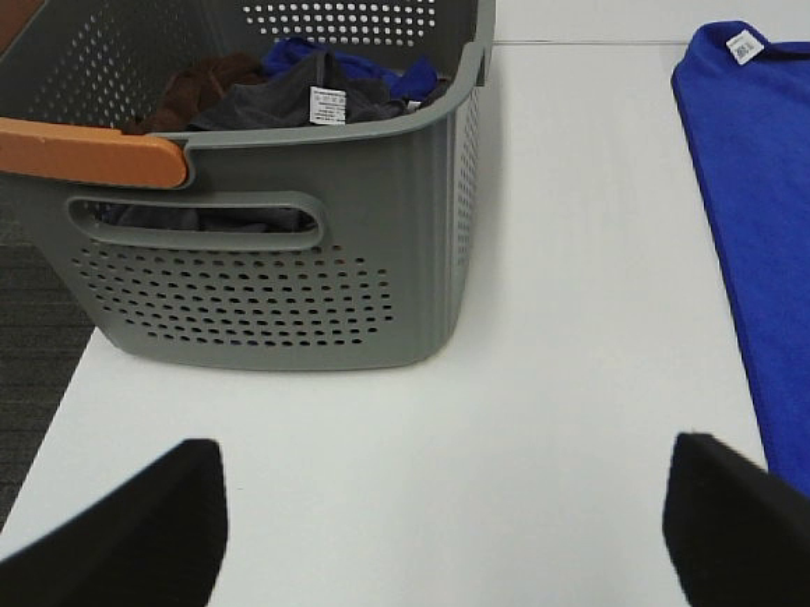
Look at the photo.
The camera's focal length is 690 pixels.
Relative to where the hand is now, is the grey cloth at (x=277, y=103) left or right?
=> left
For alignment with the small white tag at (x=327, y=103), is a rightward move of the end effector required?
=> Nope
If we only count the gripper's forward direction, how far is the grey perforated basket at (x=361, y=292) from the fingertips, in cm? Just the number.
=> 24.6
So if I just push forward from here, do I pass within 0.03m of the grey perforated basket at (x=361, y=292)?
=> Nope
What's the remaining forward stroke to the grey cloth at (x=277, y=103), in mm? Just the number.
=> 426
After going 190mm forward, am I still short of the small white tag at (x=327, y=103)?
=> Yep
